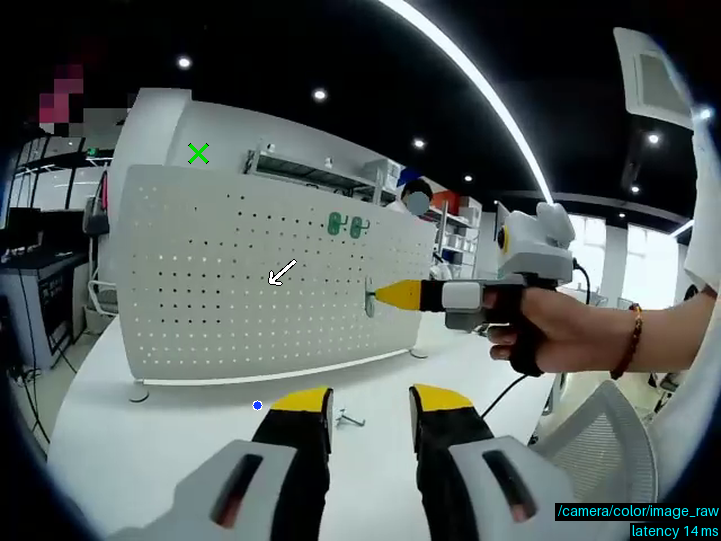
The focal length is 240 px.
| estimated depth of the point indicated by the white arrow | 15 inches |
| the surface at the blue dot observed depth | 13 inches |
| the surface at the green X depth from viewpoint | 74 inches |
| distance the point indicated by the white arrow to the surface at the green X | 103 inches |
